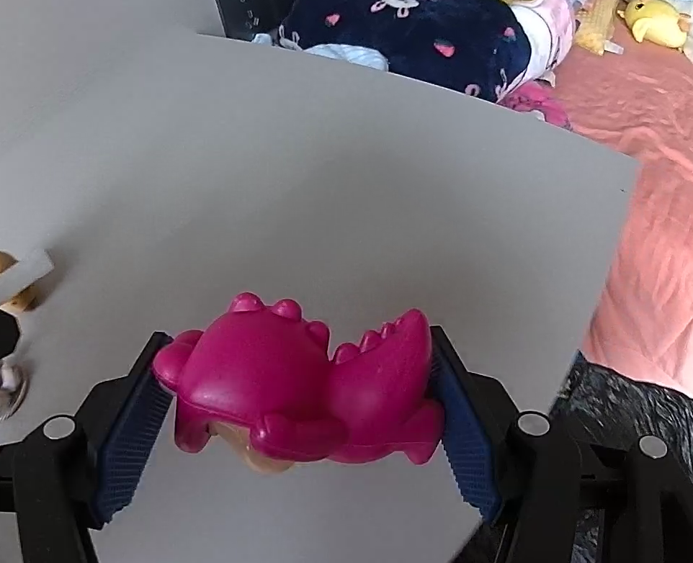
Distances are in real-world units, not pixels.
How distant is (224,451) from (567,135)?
28.4 cm

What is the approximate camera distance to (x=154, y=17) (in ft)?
1.33

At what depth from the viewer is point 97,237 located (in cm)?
25.8

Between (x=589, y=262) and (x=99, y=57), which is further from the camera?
(x=99, y=57)

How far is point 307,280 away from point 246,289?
0.03 meters

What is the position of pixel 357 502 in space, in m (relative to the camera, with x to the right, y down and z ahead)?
(0.006, 0.087, 0.159)

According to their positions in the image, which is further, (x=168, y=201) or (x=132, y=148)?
(x=132, y=148)

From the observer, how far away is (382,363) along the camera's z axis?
95 mm

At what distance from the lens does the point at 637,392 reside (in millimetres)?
246

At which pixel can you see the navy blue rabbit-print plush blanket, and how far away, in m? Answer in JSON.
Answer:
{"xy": [410, 29], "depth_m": 0.408}

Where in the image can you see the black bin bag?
[676, 448]

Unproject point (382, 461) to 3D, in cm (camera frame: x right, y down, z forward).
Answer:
(1.6, 7.3, 16.7)

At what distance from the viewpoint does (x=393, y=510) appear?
155 mm

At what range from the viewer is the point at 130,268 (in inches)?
9.43

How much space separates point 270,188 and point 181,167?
79 mm

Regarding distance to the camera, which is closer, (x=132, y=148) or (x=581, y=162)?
(x=581, y=162)

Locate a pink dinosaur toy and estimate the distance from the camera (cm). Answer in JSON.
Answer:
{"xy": [295, 390], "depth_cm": 8.9}

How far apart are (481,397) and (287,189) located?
204 millimetres

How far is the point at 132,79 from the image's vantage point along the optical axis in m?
0.40

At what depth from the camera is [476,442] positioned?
80mm
